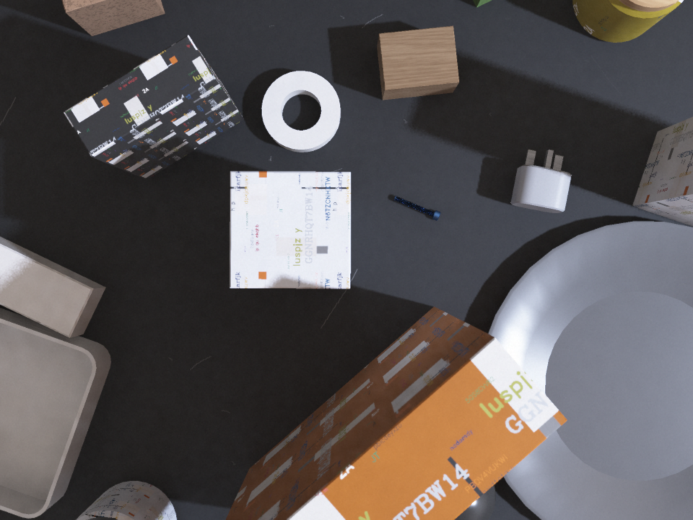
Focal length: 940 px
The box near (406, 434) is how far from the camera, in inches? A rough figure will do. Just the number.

18

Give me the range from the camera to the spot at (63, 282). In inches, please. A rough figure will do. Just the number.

28

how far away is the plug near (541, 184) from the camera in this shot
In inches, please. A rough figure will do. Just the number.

28

